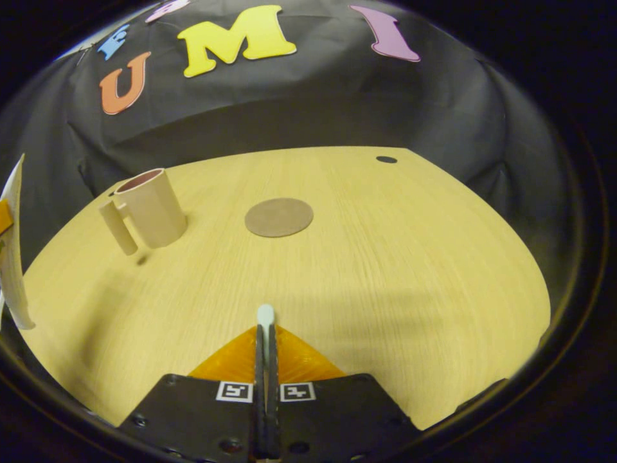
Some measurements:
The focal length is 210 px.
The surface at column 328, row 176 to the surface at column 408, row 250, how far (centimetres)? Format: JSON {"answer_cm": 23.7}
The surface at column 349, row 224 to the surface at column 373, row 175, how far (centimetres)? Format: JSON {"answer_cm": 19.8}
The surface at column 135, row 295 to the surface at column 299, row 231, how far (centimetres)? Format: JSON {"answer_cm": 21.0}
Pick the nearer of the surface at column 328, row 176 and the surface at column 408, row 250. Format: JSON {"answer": "surface at column 408, row 250"}
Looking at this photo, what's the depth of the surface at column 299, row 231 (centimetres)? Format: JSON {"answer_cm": 24.6}
